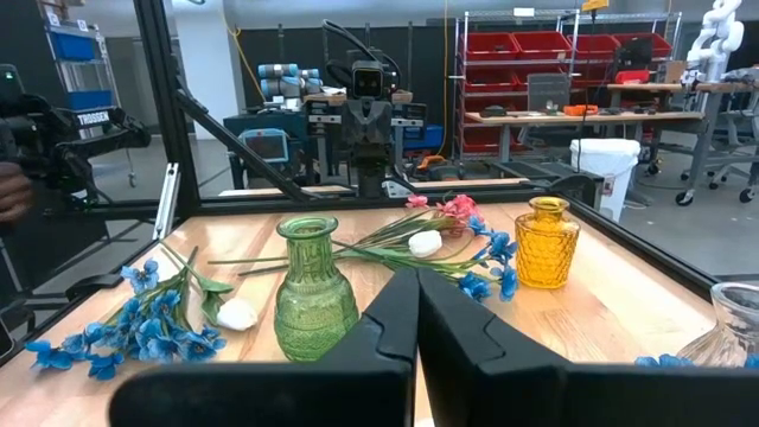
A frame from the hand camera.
Q1. To move the yellow vase near <547, 231> farther from the frame's centre, would a left or right pan of the camera help?
[A] left [B] right
A1. A

Q2. Which direction, right or left, in the image should the yellow vase near <547, 231> be carried to place it onto the blue flower near <144, 278>?
[A] left [B] right
A2. A

Q3. With the camera held level facing south, which way from centre lies the blue flower near <144, 278>, west or east?
[A] west [B] east
A3. B

Q4. If the photo is trimmed a little at a time from the top, which of the green vase near <317, 312> or the yellow vase near <547, 231> gets cut off first?
[A] the yellow vase [B] the green vase
A4. A

Q5. Which is safer from a crop that removes the top part of the photo, the yellow vase near <547, 231> or the green vase near <317, 312>?
[A] the green vase [B] the yellow vase
A5. A

